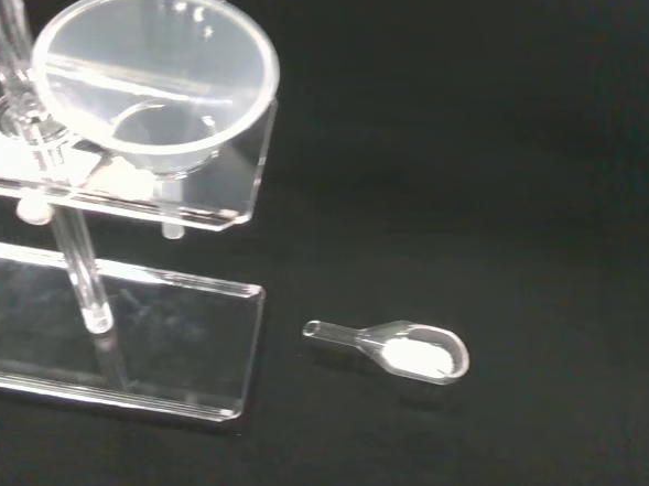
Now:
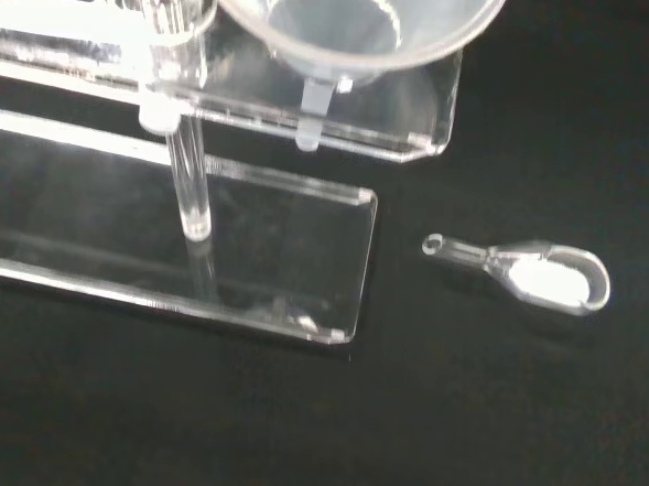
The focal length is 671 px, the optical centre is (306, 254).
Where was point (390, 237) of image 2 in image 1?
[277, 324]
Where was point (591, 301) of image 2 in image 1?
[453, 371]
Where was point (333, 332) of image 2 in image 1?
[223, 410]
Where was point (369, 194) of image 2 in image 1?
[257, 288]
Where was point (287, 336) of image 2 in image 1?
[181, 417]
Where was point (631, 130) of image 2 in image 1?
[485, 229]
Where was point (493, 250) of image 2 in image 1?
[364, 332]
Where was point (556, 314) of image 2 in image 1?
[425, 385]
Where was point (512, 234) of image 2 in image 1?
[385, 317]
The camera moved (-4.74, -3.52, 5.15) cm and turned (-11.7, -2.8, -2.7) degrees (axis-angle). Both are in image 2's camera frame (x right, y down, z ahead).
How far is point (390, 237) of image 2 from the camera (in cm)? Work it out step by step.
In image 1: (277, 324)
Lens distortion: small
With the camera's turn undone = (277, 324) rotated by (11.7, 2.8, 2.7) degrees = (310, 186)
Parallax in x = 310 - 390 = -80 px
Pixels from centre = 310 - 306 = 4 px
Depth = (focal length · move right - pixels from centre · move ahead) / parallax = (671 · (-4.74) - 4 · 5.15) / (-80) = (-3180.54 - 20.6) / (-80) = -3201.14 / (-80) = 40.0 cm
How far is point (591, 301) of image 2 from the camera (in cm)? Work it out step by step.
In image 1: (453, 371)
Lens distortion: small
With the camera's turn undone = (453, 371) rotated by (11.7, 2.8, 2.7) degrees = (483, 241)
Parallax in x = 483 - 591 = -108 px
Pixels from centre = 483 - 306 = 177 px
Depth = (focal length · move right - pixels from centre · move ahead) / parallax = (671 · (-4.74) - 177 · 5.15) / (-108) = (-3180.54 - 911.55) / (-108) = -4092.09 / (-108) = 37.9 cm
